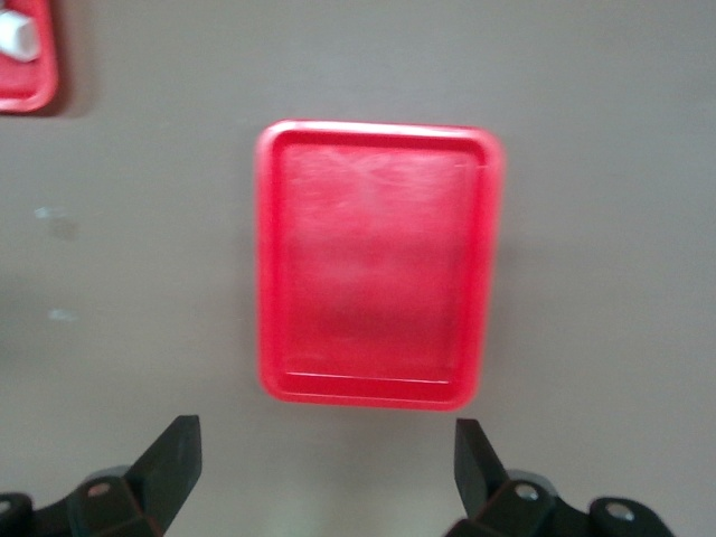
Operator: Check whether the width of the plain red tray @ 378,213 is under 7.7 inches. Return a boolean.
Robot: false
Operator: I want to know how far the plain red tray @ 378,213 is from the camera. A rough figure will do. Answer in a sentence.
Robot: The plain red tray @ 378,213 lies at roughly 51 centimeters from the camera.
